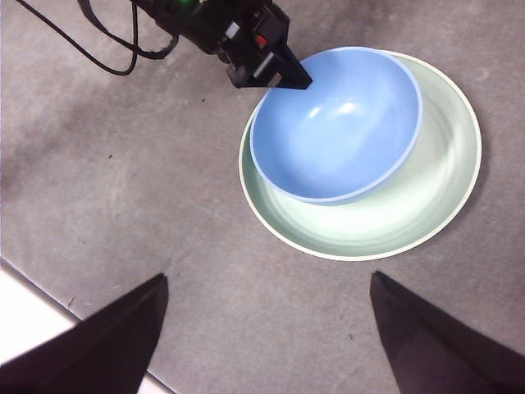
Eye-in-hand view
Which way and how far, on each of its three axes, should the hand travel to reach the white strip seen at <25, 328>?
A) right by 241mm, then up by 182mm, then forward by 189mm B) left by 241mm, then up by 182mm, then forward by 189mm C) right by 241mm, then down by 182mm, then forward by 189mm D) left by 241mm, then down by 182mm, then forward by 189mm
D
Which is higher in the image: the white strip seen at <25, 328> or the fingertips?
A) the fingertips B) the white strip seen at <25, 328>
A
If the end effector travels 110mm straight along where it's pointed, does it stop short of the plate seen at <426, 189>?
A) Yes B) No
A
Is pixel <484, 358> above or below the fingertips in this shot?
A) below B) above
A
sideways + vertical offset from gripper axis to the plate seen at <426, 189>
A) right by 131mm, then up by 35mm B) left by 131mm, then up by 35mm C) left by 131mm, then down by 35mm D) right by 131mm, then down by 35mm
D
